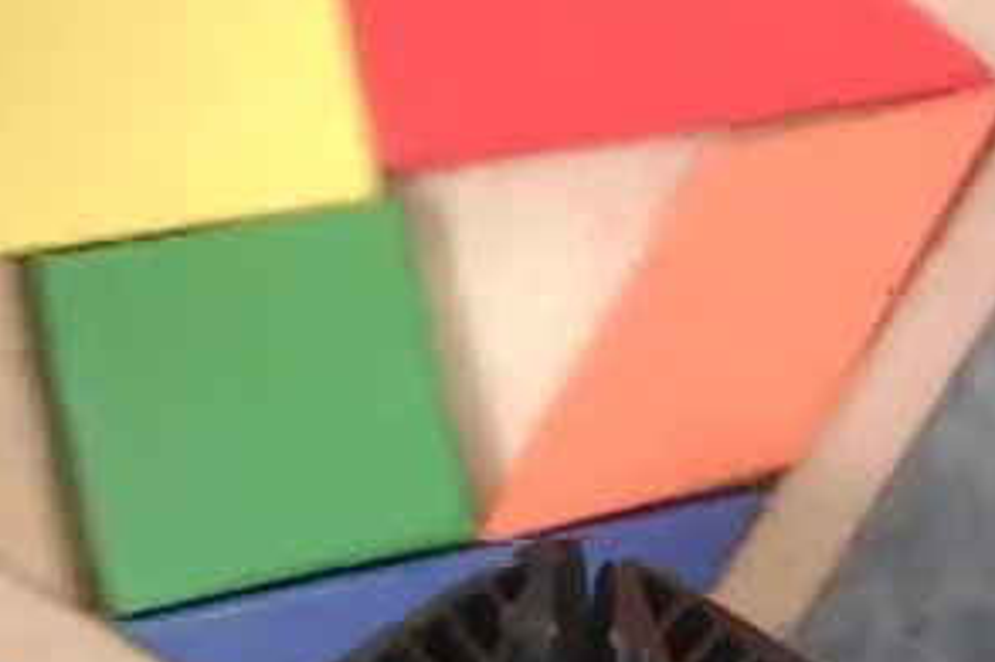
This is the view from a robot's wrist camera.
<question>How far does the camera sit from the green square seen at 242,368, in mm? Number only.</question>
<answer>153</answer>
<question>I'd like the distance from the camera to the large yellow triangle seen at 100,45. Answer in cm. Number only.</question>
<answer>15.1</answer>
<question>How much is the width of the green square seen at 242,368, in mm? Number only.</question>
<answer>37</answer>
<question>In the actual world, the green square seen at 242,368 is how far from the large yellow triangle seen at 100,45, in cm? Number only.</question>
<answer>3.4</answer>
